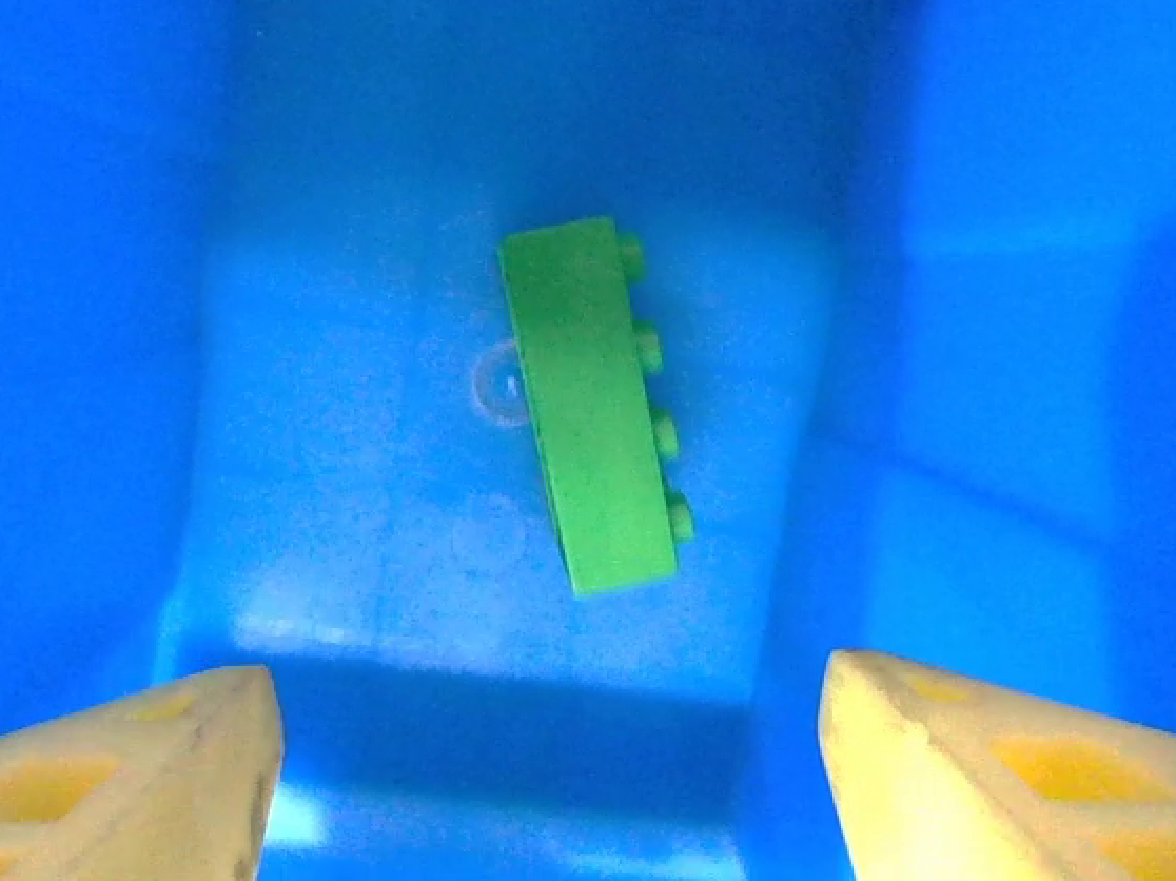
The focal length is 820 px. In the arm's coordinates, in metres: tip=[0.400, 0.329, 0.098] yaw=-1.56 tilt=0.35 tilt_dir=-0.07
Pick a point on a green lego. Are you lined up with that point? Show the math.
Green lego: pixel (586, 355)
Going straight down, the gripper lands at: (535, 517)
Error right in the picture ≈ 0.008 m
Error up in the picture ≈ 0.036 m
Picture right, in the arm's axes = (cos(yaw), sin(yaw)) = (cos(-1.56), sin(-1.56)) = (0.011, -1.000)
Picture up, in the arm's axes = (-sin(yaw), cos(yaw)) = (1.000, 0.011)
Move = error right × picture right + error up × picture up = 0.008 × (0.011, -1.000) + 0.036 × (1.000, 0.011) = (0.036, -0.008) m
Goal = tip + move = (0.400, 0.329) + (0.036, -0.008) = (0.436, 0.321) m
Distance to move = √(0.036² + (-0.008)²) = 0.037 m
Lined up (within 0.02 m)? 0.037 ≥ 0.02, so no
